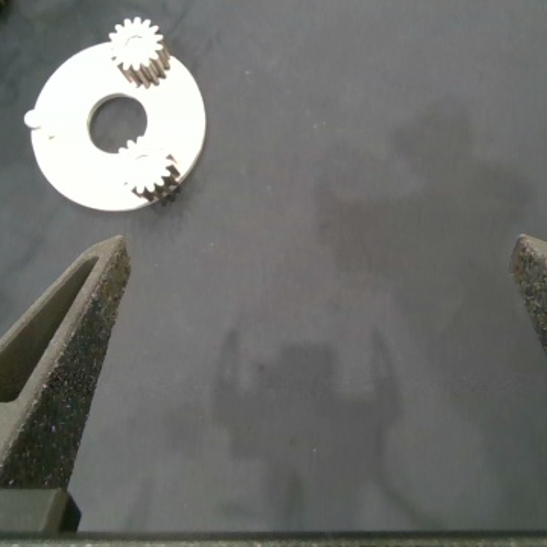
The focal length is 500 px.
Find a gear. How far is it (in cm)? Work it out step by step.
Location: (140, 53)
Endpoints: (119, 66), (162, 38)
Size in pixels = sqrt((162 - 119)^2 + (66 - 38)^2) = 51 px
Physical size ≈ 3.8 cm
Depth = focal length * physical size / size in pixels = 500 * 3.8 / 51 = 37.3 cm
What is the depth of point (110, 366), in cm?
37.1
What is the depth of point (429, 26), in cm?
38.5
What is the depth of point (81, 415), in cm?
9.6
